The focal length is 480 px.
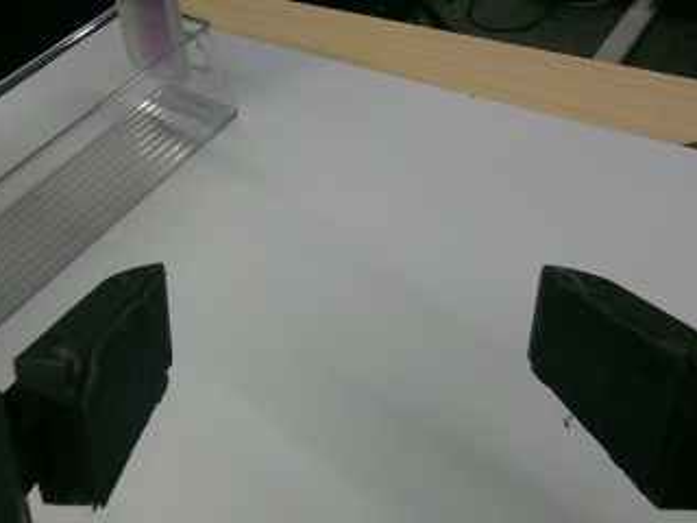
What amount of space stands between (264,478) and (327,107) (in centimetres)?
25.3

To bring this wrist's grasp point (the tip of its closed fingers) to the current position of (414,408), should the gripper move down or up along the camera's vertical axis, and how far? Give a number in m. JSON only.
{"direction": "down", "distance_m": 0.060}

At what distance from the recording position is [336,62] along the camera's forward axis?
38.0 centimetres

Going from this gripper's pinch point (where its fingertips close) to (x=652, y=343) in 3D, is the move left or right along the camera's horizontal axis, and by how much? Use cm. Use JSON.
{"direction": "right", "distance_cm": 4.4}

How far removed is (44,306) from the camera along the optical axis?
275 mm

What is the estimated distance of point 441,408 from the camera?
21.4 cm

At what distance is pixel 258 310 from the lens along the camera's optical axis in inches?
10.03

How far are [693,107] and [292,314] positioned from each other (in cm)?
29.6

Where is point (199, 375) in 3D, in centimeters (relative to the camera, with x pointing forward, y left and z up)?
(23.7, 7.7, -5.9)

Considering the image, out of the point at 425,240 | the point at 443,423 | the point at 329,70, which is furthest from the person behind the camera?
the point at 329,70

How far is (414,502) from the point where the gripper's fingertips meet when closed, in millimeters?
125

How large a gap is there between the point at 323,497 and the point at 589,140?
250 millimetres

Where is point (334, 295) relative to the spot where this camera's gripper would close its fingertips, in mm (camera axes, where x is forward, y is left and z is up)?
(142, 7, -12)

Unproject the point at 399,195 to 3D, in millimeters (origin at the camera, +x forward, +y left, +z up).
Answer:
(290, -30, 40)

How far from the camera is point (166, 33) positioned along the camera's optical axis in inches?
12.45

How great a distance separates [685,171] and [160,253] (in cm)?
30.4

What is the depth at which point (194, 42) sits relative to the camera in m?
0.301

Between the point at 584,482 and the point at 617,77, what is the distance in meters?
0.291

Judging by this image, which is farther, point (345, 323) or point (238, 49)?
point (238, 49)

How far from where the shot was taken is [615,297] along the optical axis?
85 millimetres

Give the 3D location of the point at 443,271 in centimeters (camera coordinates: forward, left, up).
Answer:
(25.5, -4.9, -0.5)

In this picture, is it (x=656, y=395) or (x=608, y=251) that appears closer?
(x=656, y=395)

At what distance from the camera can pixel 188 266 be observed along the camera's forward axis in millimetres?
279

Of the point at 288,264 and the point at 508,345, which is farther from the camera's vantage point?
the point at 288,264

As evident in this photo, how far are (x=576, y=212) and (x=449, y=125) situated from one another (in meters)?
0.100

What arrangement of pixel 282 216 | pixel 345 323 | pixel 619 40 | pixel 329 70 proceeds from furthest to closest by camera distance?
pixel 619 40 > pixel 329 70 > pixel 282 216 > pixel 345 323

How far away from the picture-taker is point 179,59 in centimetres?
30.9
